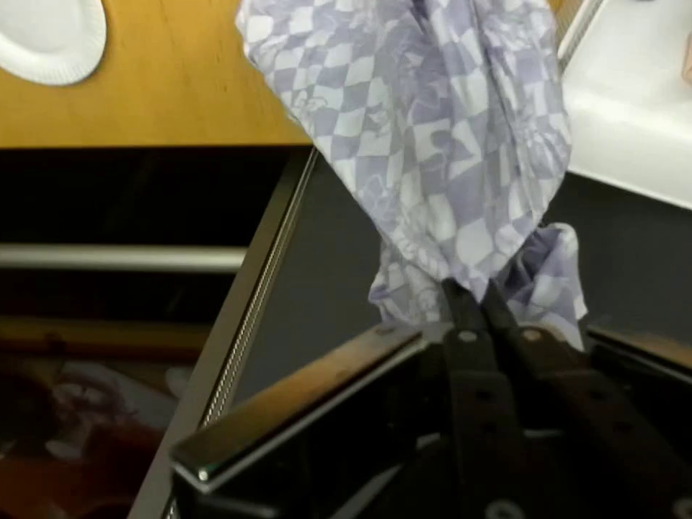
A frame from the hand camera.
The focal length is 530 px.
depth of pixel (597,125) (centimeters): 66.5
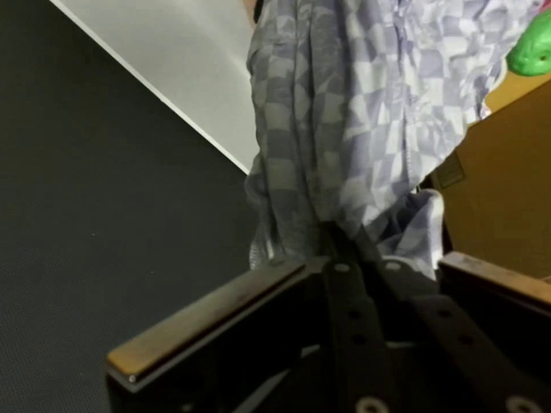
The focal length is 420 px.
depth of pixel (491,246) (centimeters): 56.5
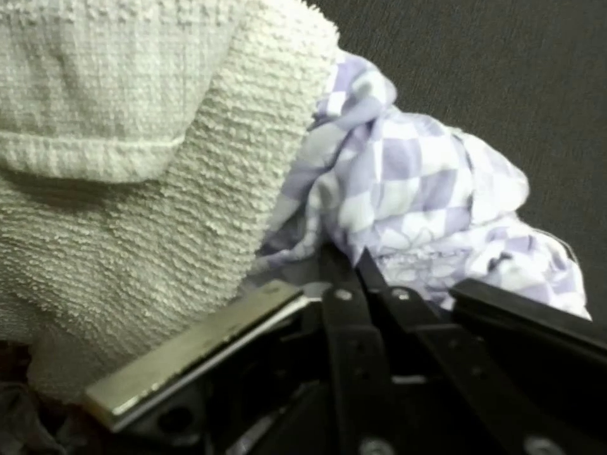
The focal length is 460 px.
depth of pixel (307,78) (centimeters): 15.5
